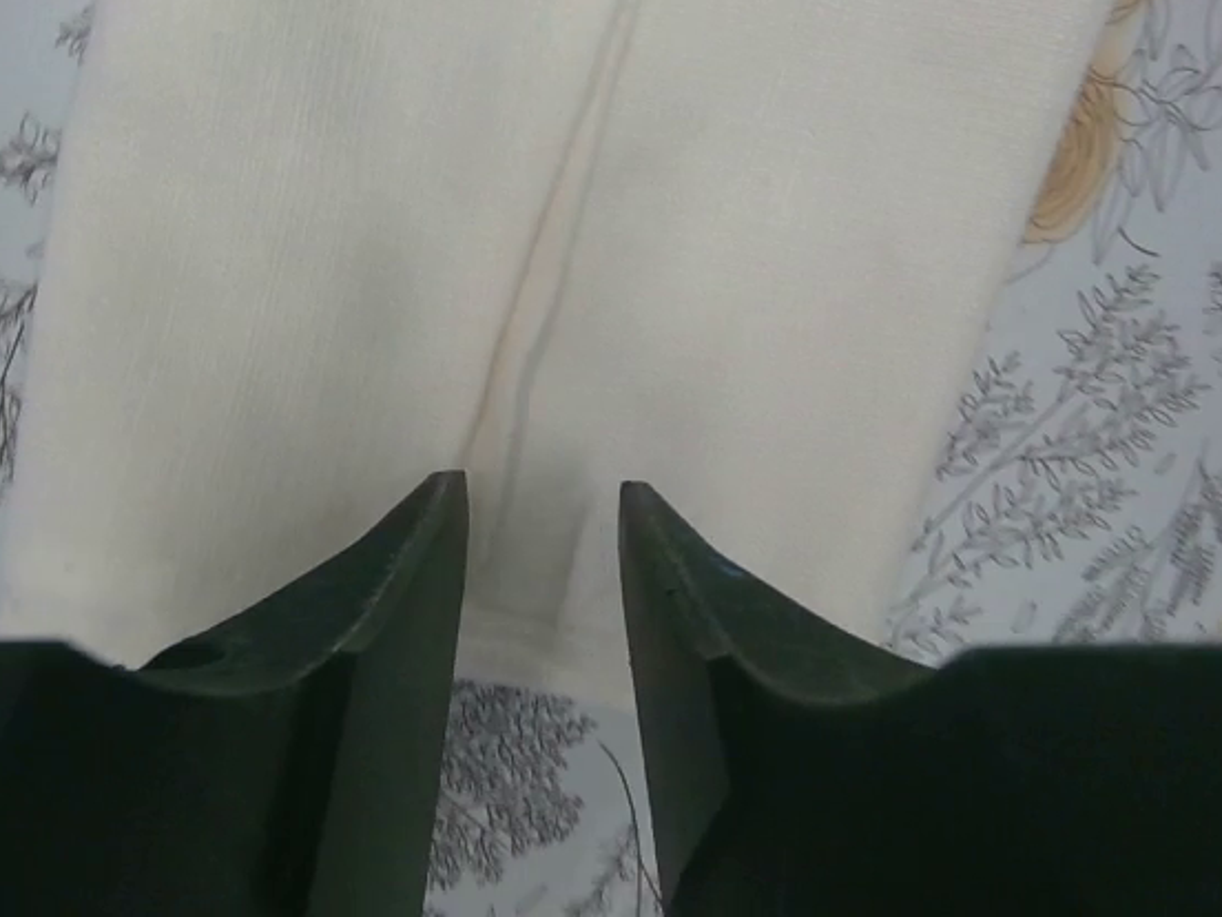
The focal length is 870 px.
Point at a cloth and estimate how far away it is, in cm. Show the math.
Position in the image: (556, 173)
Endpoints: (57, 216), (998, 285)
Apparent size = √((998 − 57)² + (285 − 216)²) = 944 px
True size ≈ 17.7 cm
Depth = focal length × true size ÷ apparent size = 870 × 17.7 ÷ 944 = 16.3 cm
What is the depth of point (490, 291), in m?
0.158
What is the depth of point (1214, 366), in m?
0.192
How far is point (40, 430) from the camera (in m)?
0.150
